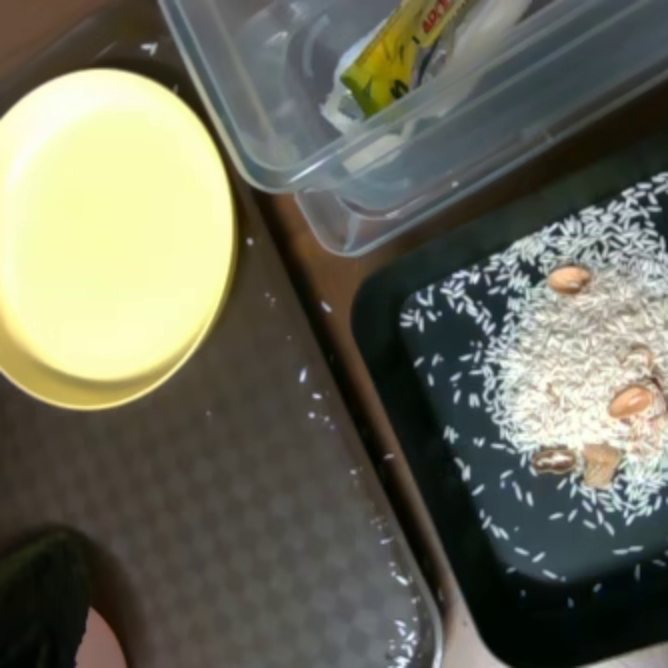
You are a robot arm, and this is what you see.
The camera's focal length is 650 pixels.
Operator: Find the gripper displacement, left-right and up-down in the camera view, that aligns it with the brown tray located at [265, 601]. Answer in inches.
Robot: Left 2.8 inches and down 7.4 inches
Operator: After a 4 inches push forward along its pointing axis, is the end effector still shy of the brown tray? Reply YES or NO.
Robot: YES
